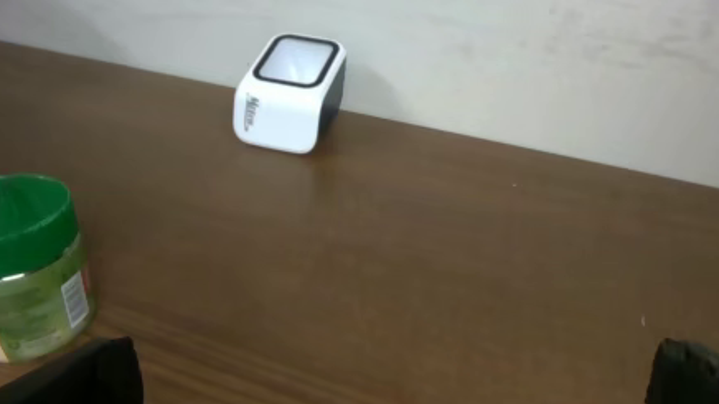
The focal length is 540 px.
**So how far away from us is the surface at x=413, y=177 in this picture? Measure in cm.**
52.6 cm.

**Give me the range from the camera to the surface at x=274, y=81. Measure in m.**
0.536 m.

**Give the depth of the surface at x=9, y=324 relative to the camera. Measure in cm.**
28.9 cm.

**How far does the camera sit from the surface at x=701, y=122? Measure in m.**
0.540 m.

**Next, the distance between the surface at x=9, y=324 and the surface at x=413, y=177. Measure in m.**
0.345 m.

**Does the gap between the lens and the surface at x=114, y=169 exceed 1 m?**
No.

